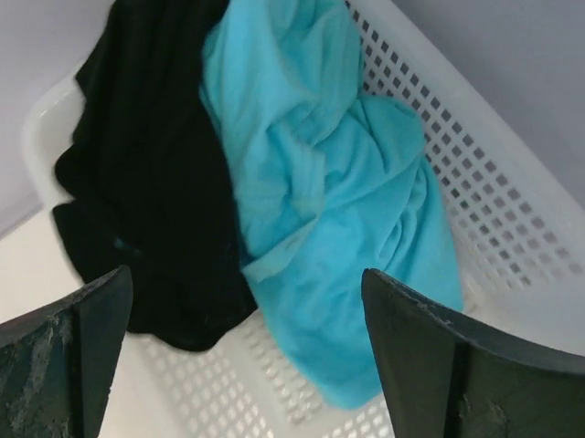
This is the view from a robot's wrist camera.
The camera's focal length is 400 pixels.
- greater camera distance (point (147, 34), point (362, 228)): Point (362, 228).
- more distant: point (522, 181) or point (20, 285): Point (20, 285).
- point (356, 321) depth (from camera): 314 mm.
